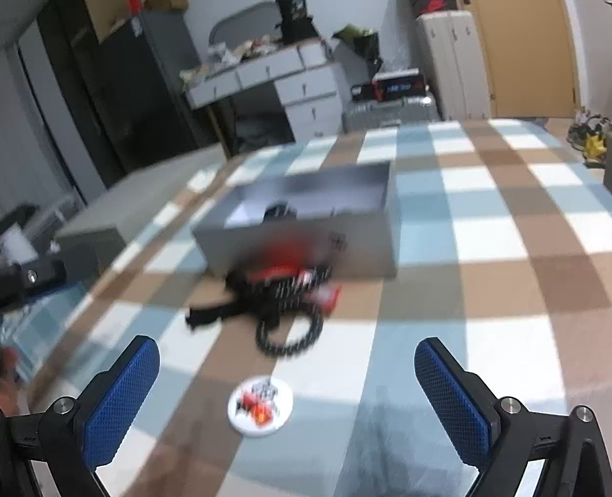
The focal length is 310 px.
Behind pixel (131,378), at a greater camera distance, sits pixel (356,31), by 1335mm.
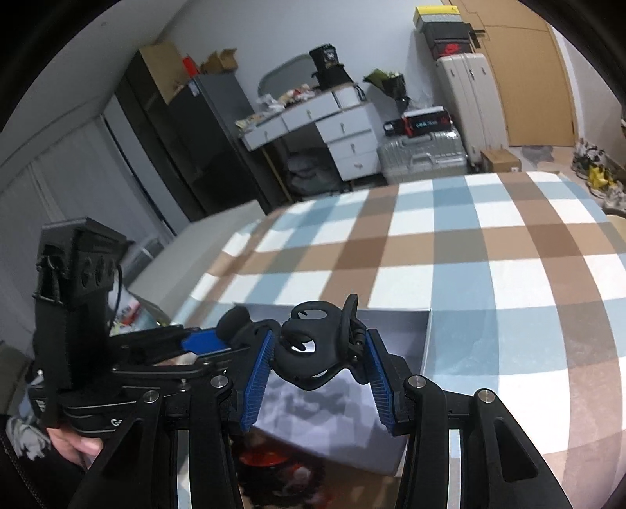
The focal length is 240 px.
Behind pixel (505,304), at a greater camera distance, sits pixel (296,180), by 1645mm.
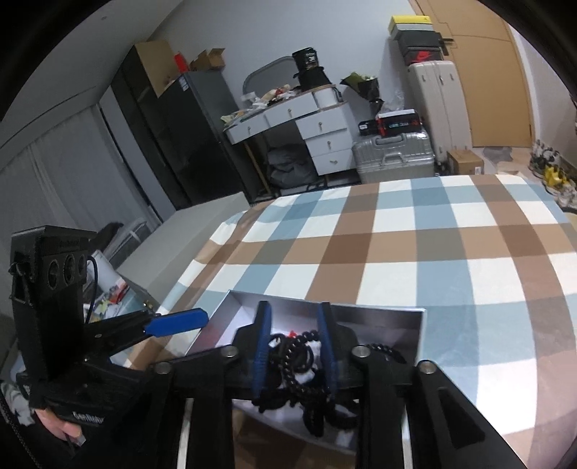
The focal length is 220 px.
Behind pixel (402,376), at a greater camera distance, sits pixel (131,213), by 2483mm.
